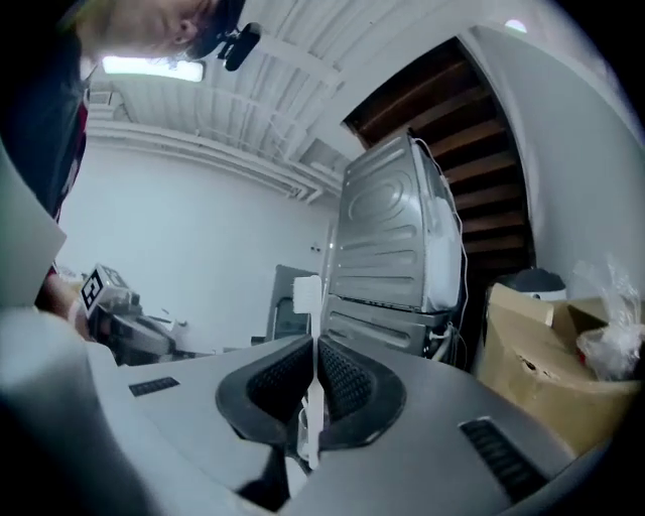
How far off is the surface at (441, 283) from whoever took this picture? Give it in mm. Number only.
407

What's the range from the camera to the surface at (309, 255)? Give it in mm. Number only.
2337

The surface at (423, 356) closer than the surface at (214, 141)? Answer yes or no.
Yes.

